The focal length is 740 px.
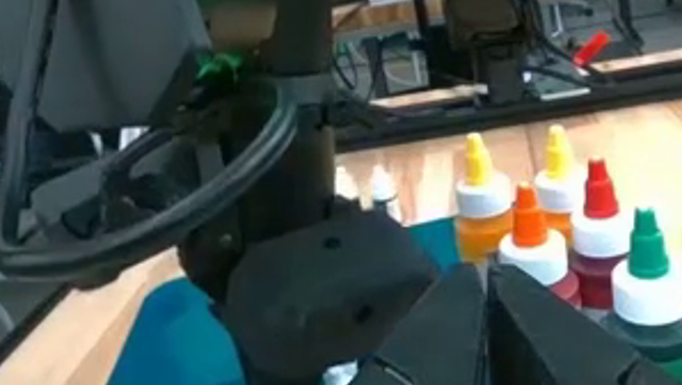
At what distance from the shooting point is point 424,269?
0.768 feet

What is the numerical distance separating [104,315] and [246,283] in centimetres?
34.9

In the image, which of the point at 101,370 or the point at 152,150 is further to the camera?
the point at 101,370

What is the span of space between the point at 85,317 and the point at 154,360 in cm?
19.5

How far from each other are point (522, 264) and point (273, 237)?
3.87 inches

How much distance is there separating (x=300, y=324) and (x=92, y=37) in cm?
9.9

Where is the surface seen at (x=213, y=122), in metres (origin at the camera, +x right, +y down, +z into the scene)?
(-0.043, -0.024, 0.263)

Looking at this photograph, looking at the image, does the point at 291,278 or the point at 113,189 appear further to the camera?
the point at 113,189

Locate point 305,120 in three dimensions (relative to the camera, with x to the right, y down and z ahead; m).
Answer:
(-0.012, -0.027, 0.279)

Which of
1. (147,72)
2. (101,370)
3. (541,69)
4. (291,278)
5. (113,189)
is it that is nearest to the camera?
(147,72)

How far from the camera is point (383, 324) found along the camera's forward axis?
233mm

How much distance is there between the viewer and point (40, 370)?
0.503 meters

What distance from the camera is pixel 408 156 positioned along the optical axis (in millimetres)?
729

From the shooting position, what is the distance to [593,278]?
0.299m

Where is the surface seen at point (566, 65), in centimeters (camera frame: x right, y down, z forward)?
(24.4, -13.7, 77.8)

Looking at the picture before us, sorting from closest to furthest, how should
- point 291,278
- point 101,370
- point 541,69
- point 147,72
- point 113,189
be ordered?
point 147,72 < point 291,278 < point 113,189 < point 101,370 < point 541,69

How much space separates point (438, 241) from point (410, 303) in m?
0.178

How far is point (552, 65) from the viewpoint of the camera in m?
0.779

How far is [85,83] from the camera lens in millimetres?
211

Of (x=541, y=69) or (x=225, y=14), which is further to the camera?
(x=541, y=69)

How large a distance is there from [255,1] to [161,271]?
1.356 ft

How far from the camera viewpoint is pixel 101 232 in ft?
0.825

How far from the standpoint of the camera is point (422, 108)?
2.591 feet
